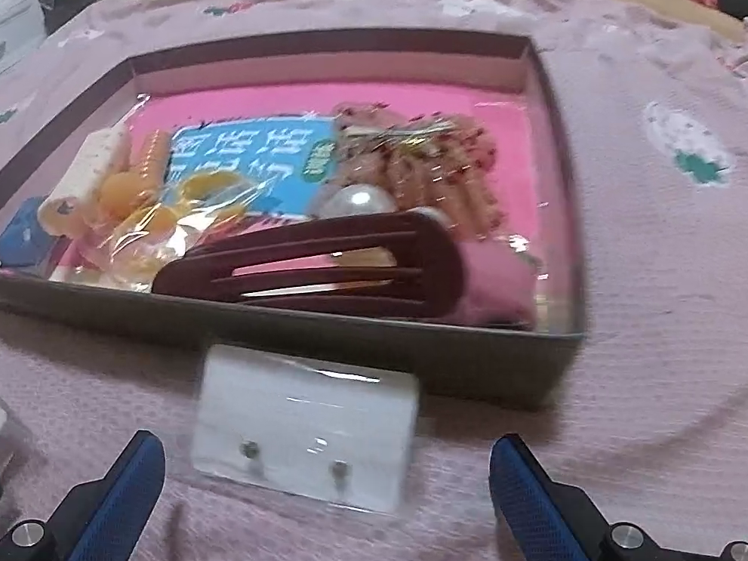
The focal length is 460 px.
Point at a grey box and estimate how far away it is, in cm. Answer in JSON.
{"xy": [256, 319], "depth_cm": 12.9}
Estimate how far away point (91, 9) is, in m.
0.624
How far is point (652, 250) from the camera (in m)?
0.155
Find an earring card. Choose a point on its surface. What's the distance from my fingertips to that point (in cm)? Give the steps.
Where the fingertips would meet: pixel (331, 444), depth ≈ 12.9 cm
Earring card: pixel (305, 424), depth ≈ 12.8 cm
Forward = object depth − fingertip depth = 12.8 − 12.9 = -0.1 cm
Right of the fingertips ≈ -0.7 cm
Down from the fingertips ≈ -0.6 cm
Distance = √(forward² + right² + down²) = √((-0.1)² + (-0.7)² + (-0.6)²) = 0.9 cm
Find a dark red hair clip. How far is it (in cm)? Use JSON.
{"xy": [316, 267], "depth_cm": 14.7}
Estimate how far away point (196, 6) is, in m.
0.475
